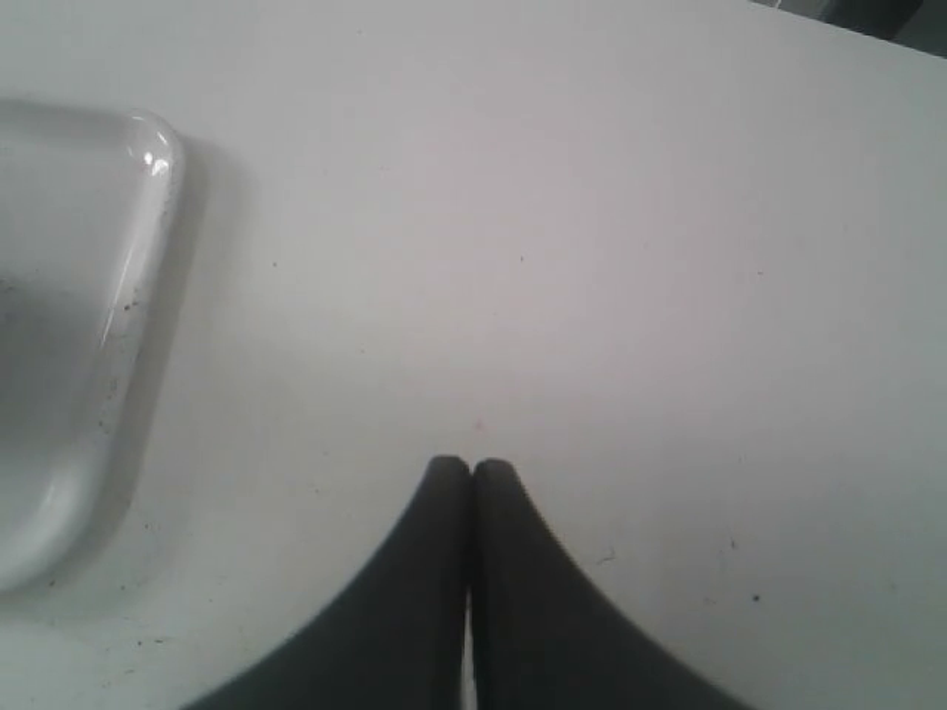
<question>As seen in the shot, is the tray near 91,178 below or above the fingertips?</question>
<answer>Above.</answer>
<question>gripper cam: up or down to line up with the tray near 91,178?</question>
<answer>Up.</answer>
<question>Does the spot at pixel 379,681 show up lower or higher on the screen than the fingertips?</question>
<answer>Lower.</answer>
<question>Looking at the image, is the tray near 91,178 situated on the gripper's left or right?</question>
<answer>Left.</answer>
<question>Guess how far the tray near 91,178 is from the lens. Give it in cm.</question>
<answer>~29.7 centimetres.</answer>
